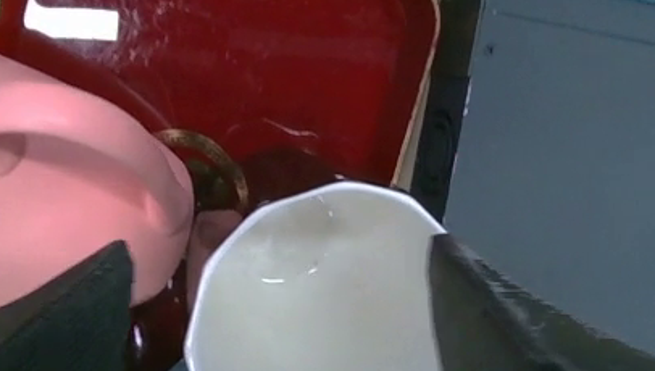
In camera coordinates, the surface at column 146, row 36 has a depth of 27.1 centimeters.
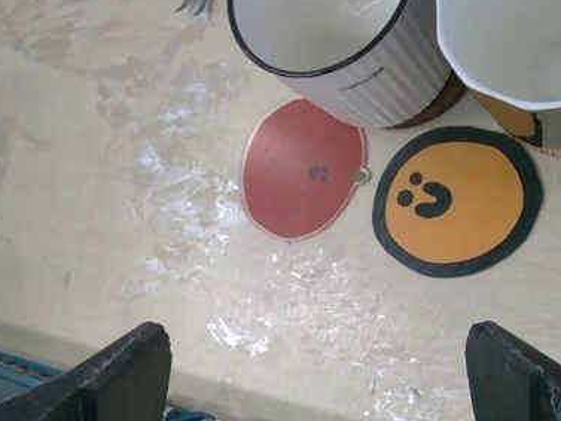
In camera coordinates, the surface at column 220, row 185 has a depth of 42.1 centimeters.
